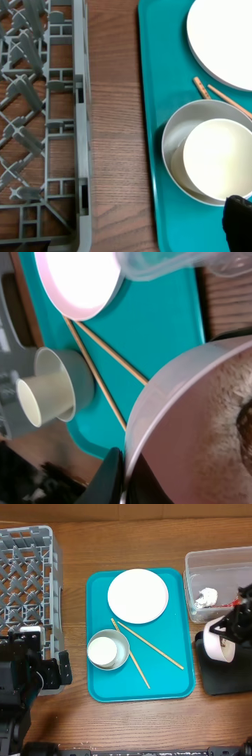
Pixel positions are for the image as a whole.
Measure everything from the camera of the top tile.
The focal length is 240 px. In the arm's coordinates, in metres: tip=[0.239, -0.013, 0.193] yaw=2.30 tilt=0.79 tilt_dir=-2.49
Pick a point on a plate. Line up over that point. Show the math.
Plate: at (246, 34)
Going straight down, the gripper lands at: (96, 202)
Error right in the picture: about 0.229 m
Error up in the picture: about 0.250 m
Picture right, in the arm's axes = (cos(yaw), sin(yaw)) = (cos(2.30), sin(2.30)) = (-0.666, 0.746)
Picture up, in the arm's axes = (-sin(yaw), cos(yaw)) = (-0.746, -0.666)
Move = error right * picture right + error up * picture up = 0.229 * (-0.666, 0.746) + 0.250 * (-0.746, -0.666) = (-0.339, 0.004) m
Goal = tip + move = (0.239, -0.013) + (-0.339, 0.004) = (-0.100, -0.009) m
Length of the move = sqrt((-0.339)^2 + 0.004^2) = 0.339 m
Lined up before moving (within 0.02 m)? 0.339 >= 0.02, so no
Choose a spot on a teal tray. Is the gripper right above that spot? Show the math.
Teal tray: at (154, 74)
Going straight down, the gripper lands at: (96, 202)
Error right in the picture: about 0.079 m
Error up in the picture: about 0.174 m
Picture right, in the arm's axes = (cos(yaw), sin(yaw)) = (cos(2.30), sin(2.30)) = (-0.666, 0.746)
Picture up, in the arm's axes = (-sin(yaw), cos(yaw)) = (-0.746, -0.666)
Move = error right * picture right + error up * picture up = 0.079 * (-0.666, 0.746) + 0.174 * (-0.746, -0.666) = (-0.182, -0.057) m
Goal = tip + move = (0.239, -0.013) + (-0.182, -0.057) = (0.057, -0.070) m
Length of the move = sqrt((-0.182)^2 + (-0.057)^2) = 0.191 m
Lined up (within 0.02 m)? 0.191 >= 0.02, so no
